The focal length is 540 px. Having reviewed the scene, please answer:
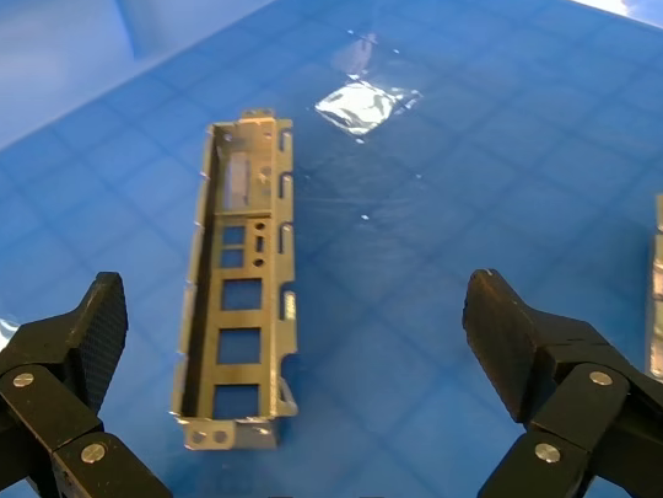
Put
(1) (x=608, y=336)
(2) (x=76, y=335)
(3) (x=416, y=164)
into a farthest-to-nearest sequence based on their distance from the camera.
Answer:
(3) (x=416, y=164)
(1) (x=608, y=336)
(2) (x=76, y=335)

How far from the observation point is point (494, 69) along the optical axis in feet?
0.923

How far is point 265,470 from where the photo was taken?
0.159m

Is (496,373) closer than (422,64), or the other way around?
(496,373)

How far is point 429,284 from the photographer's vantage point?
0.201 metres

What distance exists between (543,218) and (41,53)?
23.9cm

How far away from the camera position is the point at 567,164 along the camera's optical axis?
23.8 centimetres

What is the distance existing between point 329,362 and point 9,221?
0.512 ft

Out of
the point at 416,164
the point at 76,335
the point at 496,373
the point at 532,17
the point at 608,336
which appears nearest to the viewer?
the point at 76,335

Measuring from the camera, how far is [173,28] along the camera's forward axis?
0.292m

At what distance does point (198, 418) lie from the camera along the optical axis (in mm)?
162

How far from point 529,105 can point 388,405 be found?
0.541 ft

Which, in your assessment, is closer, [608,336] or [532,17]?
[608,336]

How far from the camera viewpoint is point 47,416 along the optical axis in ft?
0.286

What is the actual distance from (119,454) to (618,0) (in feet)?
1.092

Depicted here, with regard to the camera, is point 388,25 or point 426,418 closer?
point 426,418

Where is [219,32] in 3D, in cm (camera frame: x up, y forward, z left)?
(12.8, 31.3, 6.7)

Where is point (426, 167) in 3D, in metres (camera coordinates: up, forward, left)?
(0.035, 0.239, -0.040)

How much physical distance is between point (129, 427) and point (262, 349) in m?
0.051

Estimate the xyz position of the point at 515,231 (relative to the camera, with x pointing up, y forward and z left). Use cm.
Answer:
(0.6, 21.6, -7.0)

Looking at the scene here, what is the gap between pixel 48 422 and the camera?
0.086m

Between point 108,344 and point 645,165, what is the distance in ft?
0.724

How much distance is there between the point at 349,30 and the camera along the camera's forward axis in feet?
1.016
